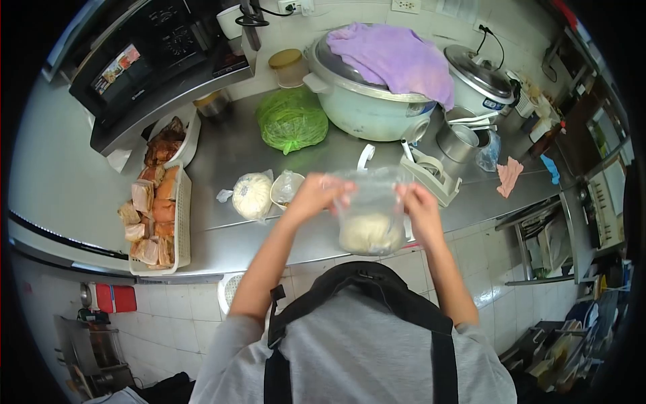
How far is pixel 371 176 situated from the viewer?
0.339 metres

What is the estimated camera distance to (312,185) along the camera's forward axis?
1.154 ft

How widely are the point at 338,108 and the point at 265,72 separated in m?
0.431

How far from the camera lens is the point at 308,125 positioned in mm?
598

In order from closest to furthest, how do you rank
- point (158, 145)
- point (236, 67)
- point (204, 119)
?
1. point (236, 67)
2. point (158, 145)
3. point (204, 119)

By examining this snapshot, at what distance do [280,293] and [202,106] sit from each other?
2.541 ft

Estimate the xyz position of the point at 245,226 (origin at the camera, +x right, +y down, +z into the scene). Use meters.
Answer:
(-0.238, 0.047, 0.597)

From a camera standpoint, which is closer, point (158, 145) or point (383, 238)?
point (383, 238)

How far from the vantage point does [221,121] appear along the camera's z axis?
755mm

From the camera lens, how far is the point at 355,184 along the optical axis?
0.350m

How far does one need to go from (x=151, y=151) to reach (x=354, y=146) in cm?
81.2

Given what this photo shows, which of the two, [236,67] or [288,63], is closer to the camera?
[236,67]

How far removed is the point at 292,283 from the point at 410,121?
3.878 ft

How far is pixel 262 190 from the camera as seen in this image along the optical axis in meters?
0.580

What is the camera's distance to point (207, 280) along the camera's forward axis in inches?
45.61

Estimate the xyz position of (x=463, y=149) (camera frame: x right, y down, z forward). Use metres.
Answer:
(0.497, -0.220, 0.593)

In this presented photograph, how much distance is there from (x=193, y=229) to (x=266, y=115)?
0.453m

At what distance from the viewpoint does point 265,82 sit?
0.733m

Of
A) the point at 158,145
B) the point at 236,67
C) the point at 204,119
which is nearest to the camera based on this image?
the point at 236,67

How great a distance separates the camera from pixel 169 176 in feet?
1.822

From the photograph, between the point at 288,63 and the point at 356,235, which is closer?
the point at 356,235

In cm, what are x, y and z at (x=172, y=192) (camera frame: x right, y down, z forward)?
(-48.8, -6.0, 53.5)

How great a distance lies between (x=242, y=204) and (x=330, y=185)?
33.6cm
